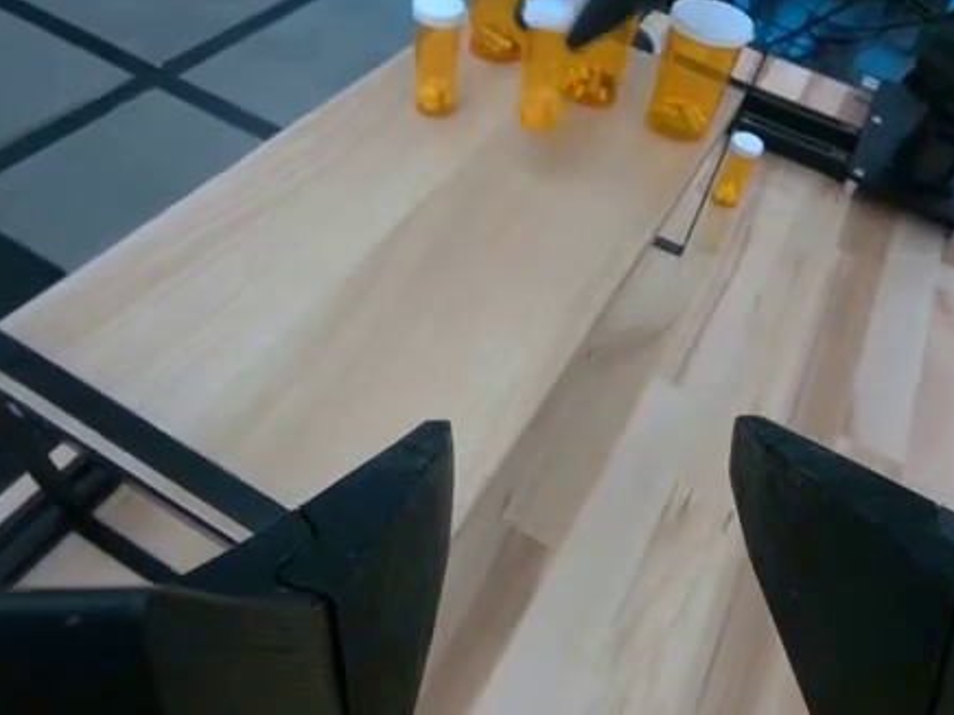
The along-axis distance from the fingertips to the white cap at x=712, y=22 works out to 316 millimeters.
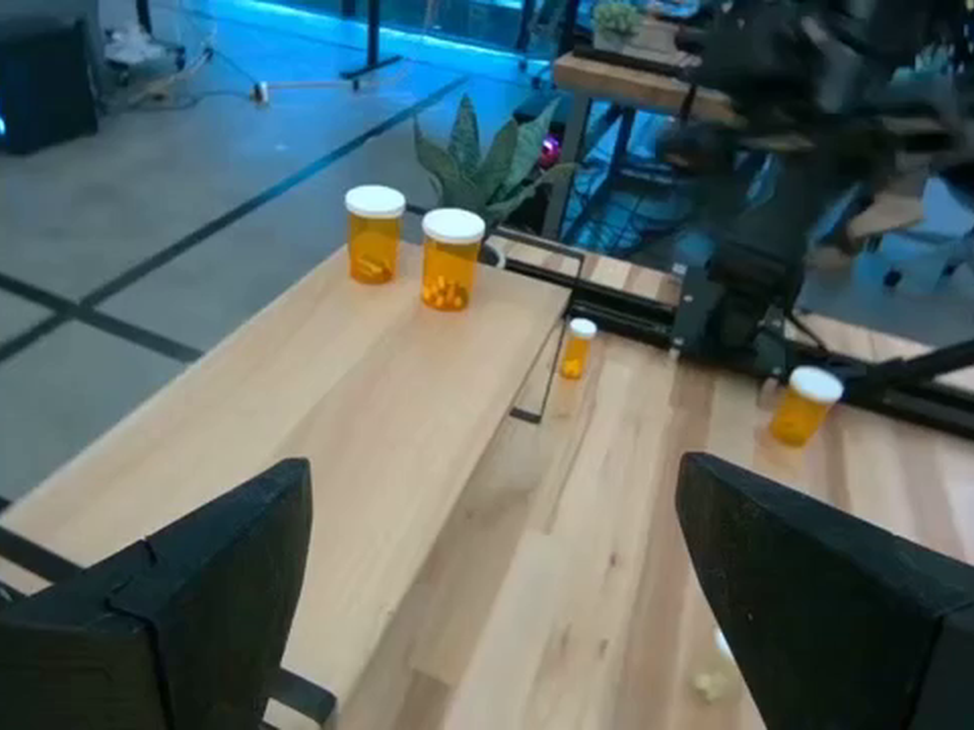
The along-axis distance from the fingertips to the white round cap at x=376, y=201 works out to 417 millimeters.
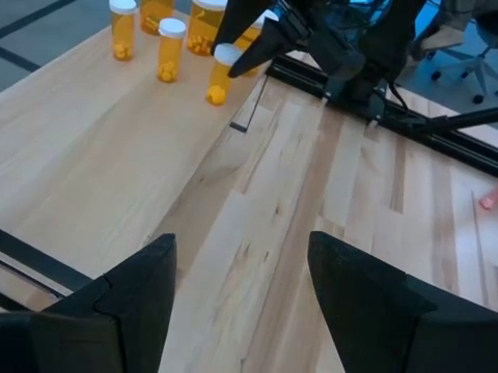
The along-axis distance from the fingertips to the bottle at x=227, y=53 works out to 251 millimeters.
